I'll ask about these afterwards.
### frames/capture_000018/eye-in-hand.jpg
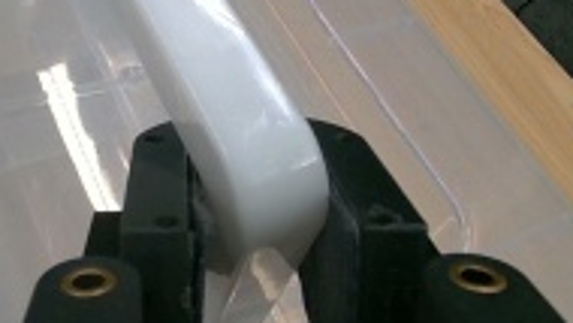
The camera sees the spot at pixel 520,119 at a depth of 43cm.
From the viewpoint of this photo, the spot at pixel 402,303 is 8cm away.
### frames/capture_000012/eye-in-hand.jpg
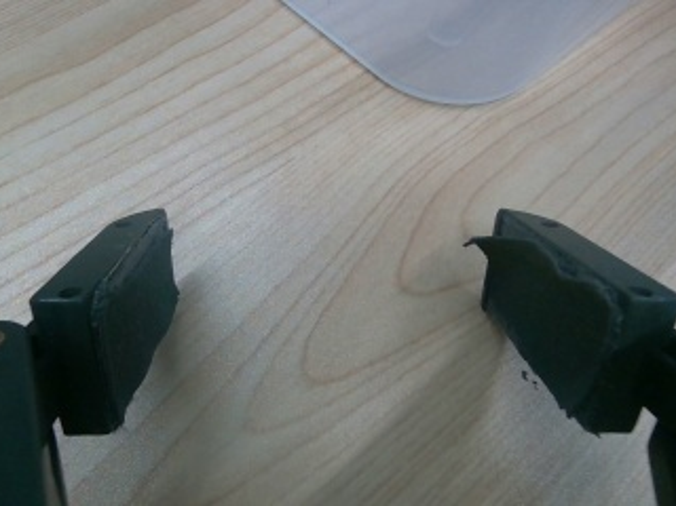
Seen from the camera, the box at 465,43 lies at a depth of 14cm.
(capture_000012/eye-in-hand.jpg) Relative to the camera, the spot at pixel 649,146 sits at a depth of 13cm.
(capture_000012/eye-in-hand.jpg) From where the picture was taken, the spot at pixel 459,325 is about 11cm away.
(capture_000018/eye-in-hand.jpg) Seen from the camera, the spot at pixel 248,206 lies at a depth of 9cm.
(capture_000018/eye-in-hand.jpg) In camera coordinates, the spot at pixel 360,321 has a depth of 8cm.
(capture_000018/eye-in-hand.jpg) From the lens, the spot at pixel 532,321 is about 7cm away.
